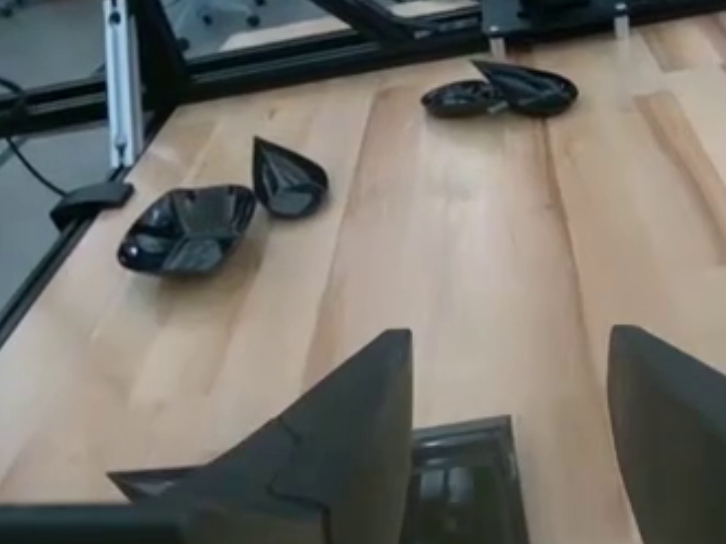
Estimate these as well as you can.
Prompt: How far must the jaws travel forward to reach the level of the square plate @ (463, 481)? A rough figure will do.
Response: About 13cm.

